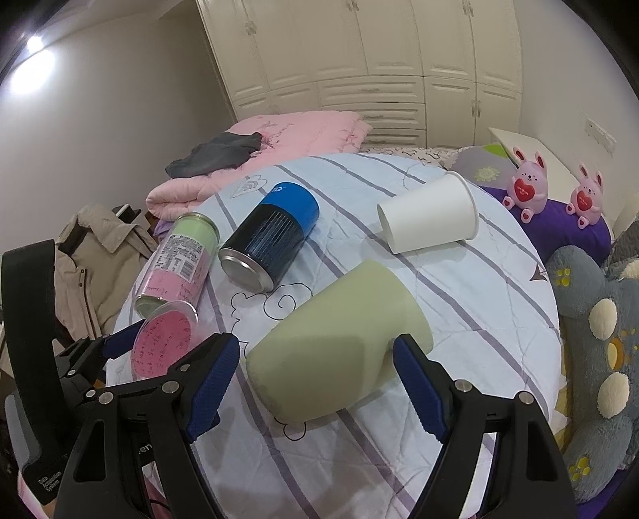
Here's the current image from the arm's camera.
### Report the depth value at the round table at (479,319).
171 mm

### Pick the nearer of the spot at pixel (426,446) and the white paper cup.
The spot at pixel (426,446)

